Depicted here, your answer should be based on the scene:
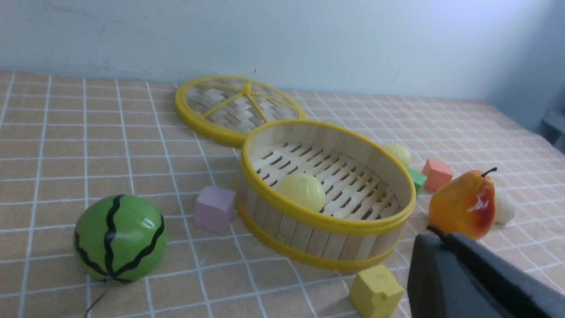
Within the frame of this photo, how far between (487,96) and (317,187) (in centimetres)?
84.4

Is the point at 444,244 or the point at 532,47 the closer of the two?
the point at 444,244

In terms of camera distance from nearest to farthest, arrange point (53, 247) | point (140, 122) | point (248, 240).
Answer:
point (53, 247), point (248, 240), point (140, 122)

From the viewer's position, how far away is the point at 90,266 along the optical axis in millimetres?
308

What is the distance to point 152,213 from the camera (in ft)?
1.092

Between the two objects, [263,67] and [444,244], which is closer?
[444,244]

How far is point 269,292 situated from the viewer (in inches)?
14.71

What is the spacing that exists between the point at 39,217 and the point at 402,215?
1.187 feet

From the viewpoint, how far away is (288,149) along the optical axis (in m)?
0.552

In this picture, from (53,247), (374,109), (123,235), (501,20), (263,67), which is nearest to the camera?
(123,235)

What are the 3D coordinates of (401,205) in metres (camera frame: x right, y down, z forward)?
(0.137, 0.048, 0.467)

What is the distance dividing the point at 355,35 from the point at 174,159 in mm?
477

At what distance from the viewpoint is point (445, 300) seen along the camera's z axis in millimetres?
85

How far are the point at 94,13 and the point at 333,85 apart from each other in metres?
0.470

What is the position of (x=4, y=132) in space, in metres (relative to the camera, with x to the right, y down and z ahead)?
(-0.333, -0.037, 0.475)

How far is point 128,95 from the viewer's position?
0.626 metres

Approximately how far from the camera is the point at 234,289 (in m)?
0.367

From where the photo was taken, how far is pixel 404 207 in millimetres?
455

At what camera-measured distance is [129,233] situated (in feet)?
1.020

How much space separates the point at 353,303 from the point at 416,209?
0.719 feet

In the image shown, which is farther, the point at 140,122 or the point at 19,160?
the point at 140,122

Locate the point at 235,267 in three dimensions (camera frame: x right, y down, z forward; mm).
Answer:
(-48, 101, 388)

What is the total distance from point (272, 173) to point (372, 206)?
128 mm
